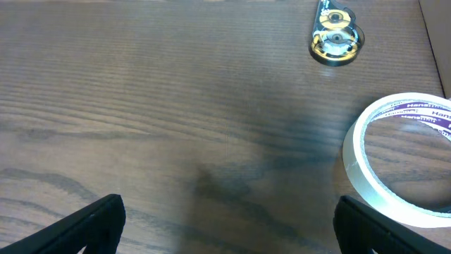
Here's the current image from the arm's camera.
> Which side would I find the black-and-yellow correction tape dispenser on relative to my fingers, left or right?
Right.
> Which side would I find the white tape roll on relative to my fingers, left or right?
Right.
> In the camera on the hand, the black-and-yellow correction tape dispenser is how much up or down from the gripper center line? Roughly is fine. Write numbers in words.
Up by six centimetres.
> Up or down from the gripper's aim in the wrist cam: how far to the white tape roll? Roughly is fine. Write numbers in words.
Up by one centimetre.
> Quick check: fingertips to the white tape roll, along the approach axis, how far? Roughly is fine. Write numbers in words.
Nine centimetres.
